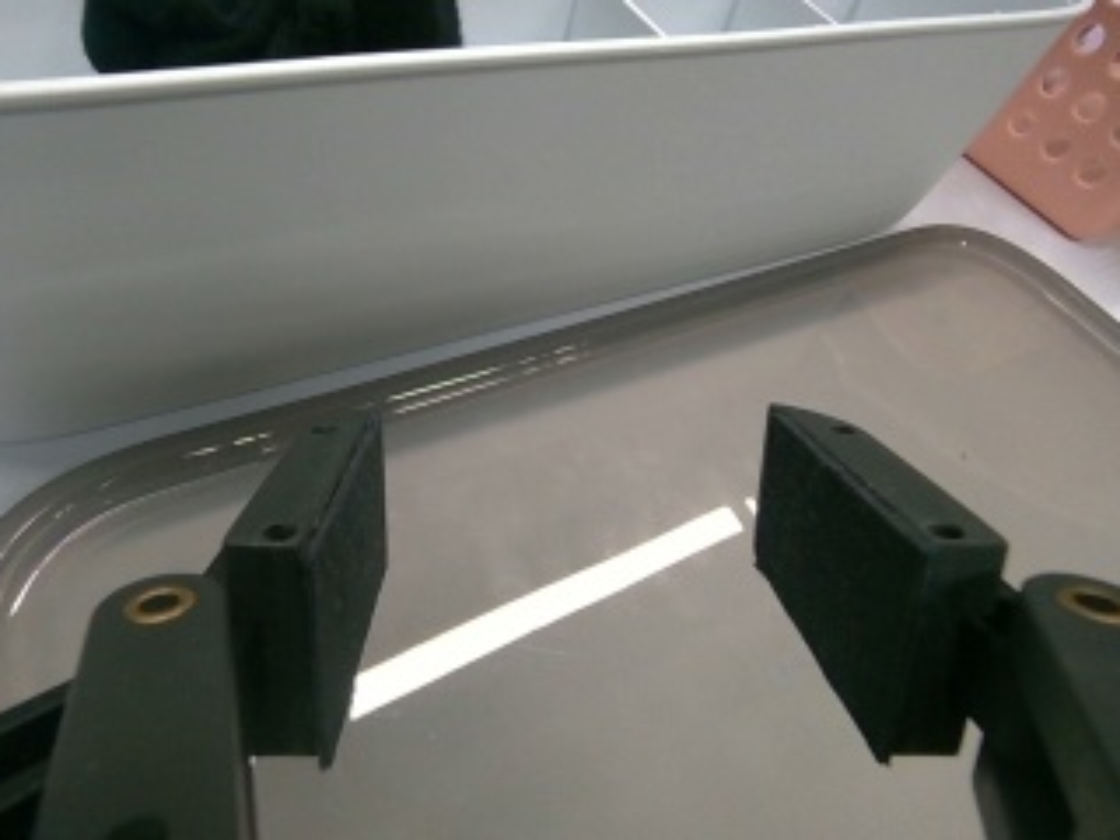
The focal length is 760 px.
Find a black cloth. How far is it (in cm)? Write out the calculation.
Pixel: (141, 33)
Edges: (85, 36), (460, 36)
Span in pixels = 460 - 85 = 375 px
True span ≈ 6.2 cm
Depth = focal length × true span / span in pixels = 760 × 6.2 / 375 = 12.6 cm
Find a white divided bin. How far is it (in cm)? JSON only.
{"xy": [75, 250], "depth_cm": 11.2}
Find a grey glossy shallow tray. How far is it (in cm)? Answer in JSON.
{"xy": [631, 712], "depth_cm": 13.9}
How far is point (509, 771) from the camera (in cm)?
12.8
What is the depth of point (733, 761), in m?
0.137
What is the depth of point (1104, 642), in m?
0.059
